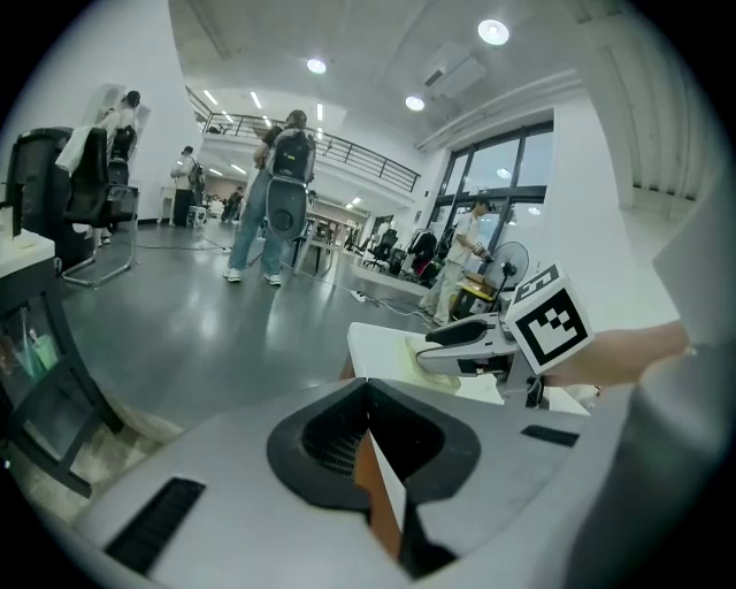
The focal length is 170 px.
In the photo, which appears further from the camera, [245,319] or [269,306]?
[269,306]

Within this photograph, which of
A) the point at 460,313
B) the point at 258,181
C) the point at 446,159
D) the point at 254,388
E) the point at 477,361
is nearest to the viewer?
the point at 477,361

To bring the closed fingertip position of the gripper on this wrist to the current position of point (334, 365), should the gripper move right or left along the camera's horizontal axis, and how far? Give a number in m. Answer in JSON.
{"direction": "left", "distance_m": 0.188}

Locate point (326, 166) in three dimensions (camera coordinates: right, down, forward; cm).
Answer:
(-129.6, -409.6, 477.7)

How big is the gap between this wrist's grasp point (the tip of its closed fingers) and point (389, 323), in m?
1.59

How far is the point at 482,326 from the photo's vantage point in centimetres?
19.9

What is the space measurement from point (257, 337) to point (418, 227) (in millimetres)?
5379

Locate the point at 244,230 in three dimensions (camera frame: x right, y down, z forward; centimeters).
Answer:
(-99.7, -51.3, 120.4)

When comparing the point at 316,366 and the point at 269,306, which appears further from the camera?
the point at 269,306

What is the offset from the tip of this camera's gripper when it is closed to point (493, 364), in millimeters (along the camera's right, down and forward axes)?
(132, 24, 47)

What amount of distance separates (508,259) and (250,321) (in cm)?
362.1

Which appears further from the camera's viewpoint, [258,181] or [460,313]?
[460,313]

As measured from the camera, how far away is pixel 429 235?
168.14 inches

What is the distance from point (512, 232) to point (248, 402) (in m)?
4.14

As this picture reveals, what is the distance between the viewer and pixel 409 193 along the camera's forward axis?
5.60 m

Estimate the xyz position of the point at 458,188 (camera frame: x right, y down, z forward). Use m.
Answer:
(2.564, -2.942, 4.074)

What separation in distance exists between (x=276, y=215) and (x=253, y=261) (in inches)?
35.87

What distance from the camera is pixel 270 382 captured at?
2.184ft

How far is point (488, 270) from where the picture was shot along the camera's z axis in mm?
2946

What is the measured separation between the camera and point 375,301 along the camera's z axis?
2.13 metres

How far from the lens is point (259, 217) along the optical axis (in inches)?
47.91

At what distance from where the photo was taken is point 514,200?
101.01 inches

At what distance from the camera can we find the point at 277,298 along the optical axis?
53.47 inches

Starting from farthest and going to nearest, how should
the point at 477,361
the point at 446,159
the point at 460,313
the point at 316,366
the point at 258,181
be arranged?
1. the point at 446,159
2. the point at 460,313
3. the point at 258,181
4. the point at 316,366
5. the point at 477,361

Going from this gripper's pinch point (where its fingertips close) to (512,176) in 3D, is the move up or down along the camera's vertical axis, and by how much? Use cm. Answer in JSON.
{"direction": "up", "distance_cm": 252.9}

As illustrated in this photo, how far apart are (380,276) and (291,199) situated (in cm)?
275.6

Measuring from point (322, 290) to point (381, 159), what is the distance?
19.047 feet
